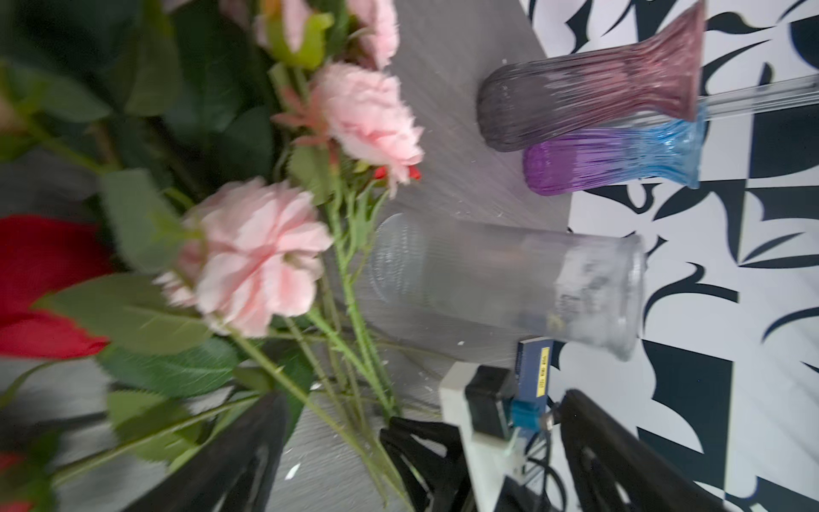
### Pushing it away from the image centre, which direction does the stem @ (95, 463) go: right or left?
left

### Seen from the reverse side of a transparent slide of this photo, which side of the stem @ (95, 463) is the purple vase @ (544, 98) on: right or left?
left

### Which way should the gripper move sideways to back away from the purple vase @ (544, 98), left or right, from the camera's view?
left

